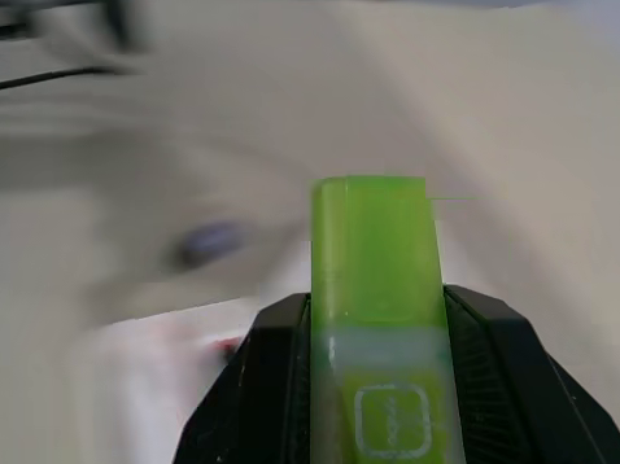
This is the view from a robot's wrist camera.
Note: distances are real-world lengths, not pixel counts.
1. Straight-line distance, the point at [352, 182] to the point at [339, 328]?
Approx. 3.2 centimetres
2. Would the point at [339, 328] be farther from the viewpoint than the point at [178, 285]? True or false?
False
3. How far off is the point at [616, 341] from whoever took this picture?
Approx. 29.9 centimetres
